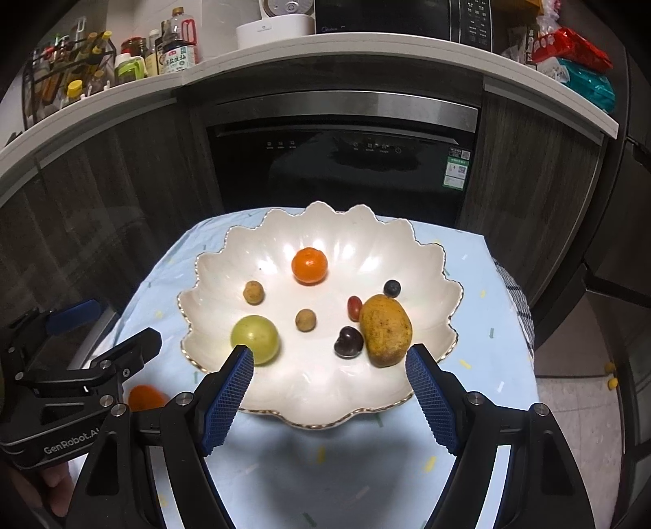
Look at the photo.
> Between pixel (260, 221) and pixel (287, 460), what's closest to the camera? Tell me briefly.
The nearer one is pixel (287, 460).
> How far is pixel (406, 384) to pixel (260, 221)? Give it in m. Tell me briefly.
0.369 m or so.
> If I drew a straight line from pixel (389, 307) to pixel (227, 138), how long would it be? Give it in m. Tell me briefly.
Straight line: 0.518 m.
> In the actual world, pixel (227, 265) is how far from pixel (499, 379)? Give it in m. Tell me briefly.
Around 0.340 m, point to point.
